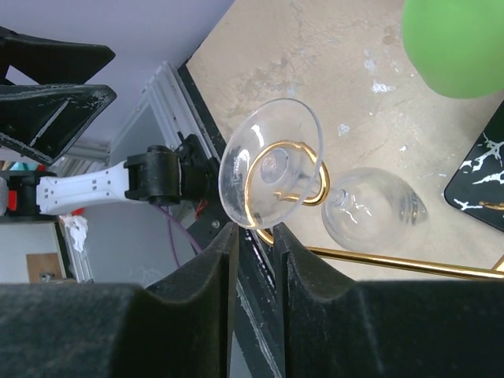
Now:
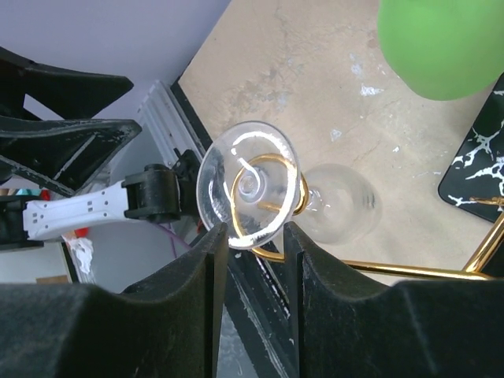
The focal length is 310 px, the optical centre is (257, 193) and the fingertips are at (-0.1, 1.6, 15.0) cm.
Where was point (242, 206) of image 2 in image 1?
[258, 191]
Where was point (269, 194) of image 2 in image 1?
[286, 182]
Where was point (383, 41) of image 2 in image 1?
[406, 33]
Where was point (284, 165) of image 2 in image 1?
[305, 153]
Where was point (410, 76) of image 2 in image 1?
[430, 71]
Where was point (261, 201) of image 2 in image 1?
[277, 188]
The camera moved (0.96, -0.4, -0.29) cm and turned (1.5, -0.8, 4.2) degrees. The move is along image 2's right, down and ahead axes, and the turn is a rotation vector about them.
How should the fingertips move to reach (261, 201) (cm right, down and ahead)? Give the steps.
Same point in image 1: (277, 188)
Lens distortion: small
Without the rotation = (277, 188) rotated by (-1.5, 0.8, -4.2) degrees = (281, 194)
Parallax in x = 281 - 261 = 20 px
Pixels from centre = 281 - 257 = 24 px
Depth = (focal length * move right - pixels from centre * move ahead) / parallax = (310 * 0.96 - 24 * (-0.29)) / 20 = (297.6 - (-6.96)) / 20 = 304.56 / 20 = 15.2 cm
Right of the camera = (x - centre x) * depth / focal length = (261 - 257) * 15.2 / 310 = 0.2 cm
Down from the camera = (y - centre y) * depth / focal length = (201 - 193) * 15.2 / 310 = 0.4 cm
Offset = (right, down, depth) - fingertips = (0.2, 0.4, 15.2) - (-0.1, 1.6, 15.0) = (0.3, -1.2, 0.2) cm
Is that point where the fingertips would close? maybe
